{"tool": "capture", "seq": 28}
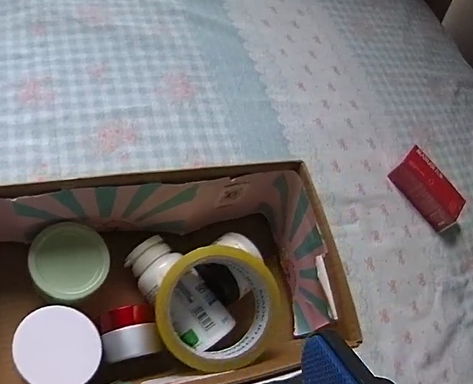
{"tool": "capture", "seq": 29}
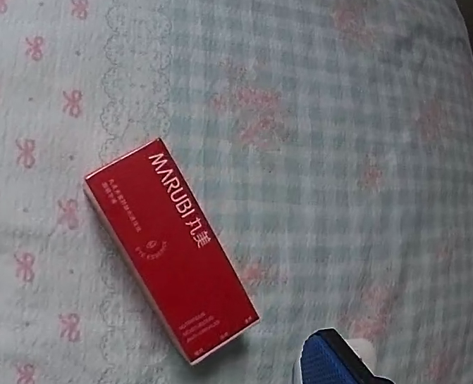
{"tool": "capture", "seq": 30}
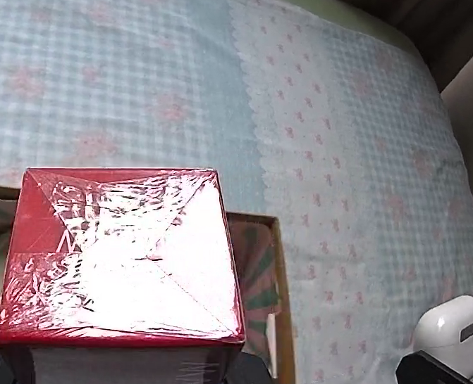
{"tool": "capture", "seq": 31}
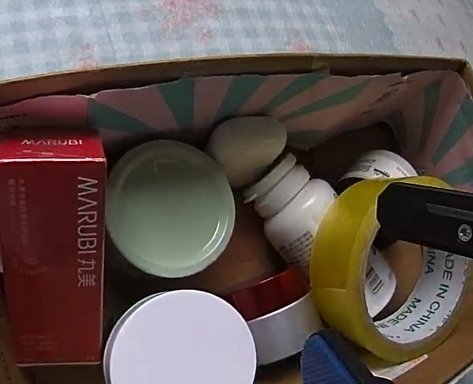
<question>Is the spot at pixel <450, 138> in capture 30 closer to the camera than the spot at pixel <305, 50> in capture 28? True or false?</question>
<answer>False</answer>
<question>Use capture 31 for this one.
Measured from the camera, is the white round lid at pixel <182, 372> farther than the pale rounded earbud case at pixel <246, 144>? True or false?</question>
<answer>False</answer>
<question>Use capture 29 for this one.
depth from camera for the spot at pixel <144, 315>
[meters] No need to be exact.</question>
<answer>0.23 meters</answer>
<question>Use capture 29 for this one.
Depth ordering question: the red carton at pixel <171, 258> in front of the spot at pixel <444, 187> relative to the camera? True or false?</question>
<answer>True</answer>
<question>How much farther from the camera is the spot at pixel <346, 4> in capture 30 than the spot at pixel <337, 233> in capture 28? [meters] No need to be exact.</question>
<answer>0.34 meters</answer>
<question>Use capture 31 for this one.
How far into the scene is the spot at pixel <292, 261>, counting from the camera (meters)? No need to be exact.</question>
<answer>0.25 meters</answer>
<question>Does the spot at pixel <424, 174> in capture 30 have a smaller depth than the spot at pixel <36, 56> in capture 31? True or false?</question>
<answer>False</answer>
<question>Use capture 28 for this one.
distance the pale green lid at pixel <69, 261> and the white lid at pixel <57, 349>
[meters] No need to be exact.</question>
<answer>0.08 meters</answer>
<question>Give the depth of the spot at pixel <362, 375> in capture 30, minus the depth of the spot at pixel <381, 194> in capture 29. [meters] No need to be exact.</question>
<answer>0.19 meters</answer>
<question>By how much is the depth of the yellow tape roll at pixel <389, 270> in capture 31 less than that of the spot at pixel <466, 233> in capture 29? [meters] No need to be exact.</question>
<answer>0.08 meters</answer>
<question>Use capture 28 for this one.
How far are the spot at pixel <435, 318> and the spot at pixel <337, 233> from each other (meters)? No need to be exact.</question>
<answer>0.17 meters</answer>
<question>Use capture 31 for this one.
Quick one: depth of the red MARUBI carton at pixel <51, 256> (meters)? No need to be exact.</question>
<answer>0.16 meters</answer>
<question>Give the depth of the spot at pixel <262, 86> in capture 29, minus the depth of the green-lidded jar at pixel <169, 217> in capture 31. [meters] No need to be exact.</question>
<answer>0.06 meters</answer>
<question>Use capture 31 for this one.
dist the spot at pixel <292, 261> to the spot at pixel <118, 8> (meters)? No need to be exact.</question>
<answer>0.20 meters</answer>
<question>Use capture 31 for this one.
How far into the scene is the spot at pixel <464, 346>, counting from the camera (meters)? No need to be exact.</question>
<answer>0.21 meters</answer>
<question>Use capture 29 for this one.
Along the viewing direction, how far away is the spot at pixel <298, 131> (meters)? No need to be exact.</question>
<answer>0.28 meters</answer>
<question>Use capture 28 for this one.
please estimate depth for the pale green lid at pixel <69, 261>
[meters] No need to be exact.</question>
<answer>0.34 meters</answer>
